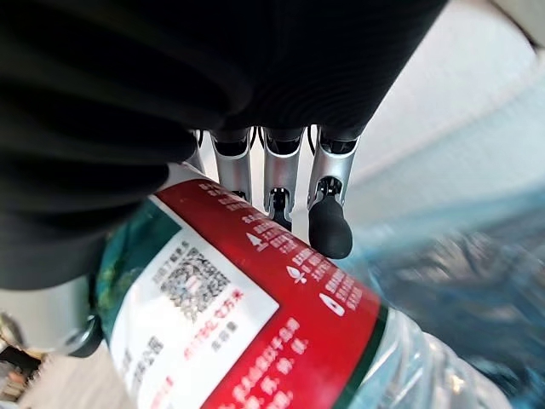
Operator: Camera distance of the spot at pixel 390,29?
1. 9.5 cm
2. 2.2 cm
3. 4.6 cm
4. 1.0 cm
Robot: 3
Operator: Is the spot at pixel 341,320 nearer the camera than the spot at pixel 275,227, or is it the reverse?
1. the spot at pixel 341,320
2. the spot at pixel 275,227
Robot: 1
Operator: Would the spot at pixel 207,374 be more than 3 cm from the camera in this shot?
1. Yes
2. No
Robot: 1
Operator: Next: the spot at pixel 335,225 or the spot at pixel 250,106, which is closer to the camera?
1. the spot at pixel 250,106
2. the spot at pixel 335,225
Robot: 1
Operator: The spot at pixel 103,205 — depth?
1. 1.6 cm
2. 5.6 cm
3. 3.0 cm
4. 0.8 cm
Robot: 2
